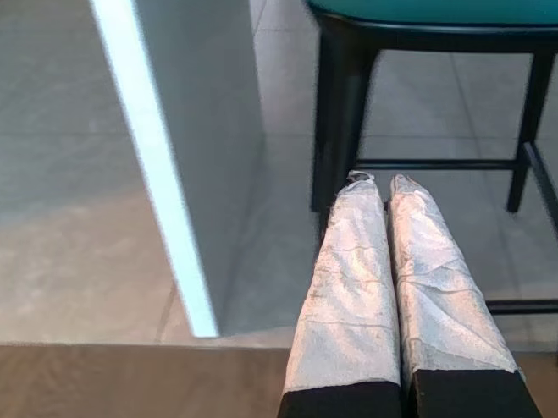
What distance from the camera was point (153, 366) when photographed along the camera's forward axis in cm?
88.3

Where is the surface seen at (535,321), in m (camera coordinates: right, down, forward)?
(0.436, 0.190, 0.884)

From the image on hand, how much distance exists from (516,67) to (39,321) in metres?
1.368

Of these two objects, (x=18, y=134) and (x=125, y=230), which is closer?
(x=125, y=230)

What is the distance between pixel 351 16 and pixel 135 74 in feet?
0.809

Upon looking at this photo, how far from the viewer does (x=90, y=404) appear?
84.2 centimetres

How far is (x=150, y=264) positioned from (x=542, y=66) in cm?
76.8

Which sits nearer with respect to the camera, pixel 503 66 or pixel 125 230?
pixel 125 230

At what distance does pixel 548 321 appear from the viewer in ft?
2.881

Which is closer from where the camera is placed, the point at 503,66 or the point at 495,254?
the point at 495,254

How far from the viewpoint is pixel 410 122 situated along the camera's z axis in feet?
4.464

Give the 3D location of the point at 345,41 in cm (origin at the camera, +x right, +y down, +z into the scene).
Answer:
(6.6, -16.0, 52.7)

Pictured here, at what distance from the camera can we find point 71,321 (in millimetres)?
964

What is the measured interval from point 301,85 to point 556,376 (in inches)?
39.15

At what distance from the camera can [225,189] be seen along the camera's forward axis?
95.9cm

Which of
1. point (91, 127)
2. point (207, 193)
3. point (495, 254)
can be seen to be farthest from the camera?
point (91, 127)

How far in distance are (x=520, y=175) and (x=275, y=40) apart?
978mm

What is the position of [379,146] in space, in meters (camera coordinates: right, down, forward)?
(0.243, -0.147, 1.289)

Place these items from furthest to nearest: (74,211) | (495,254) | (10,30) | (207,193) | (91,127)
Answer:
1. (10,30)
2. (91,127)
3. (74,211)
4. (495,254)
5. (207,193)

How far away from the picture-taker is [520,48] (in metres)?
0.484

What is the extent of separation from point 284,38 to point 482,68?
2.015ft

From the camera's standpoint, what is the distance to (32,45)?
1828mm

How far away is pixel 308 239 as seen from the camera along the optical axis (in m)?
1.077
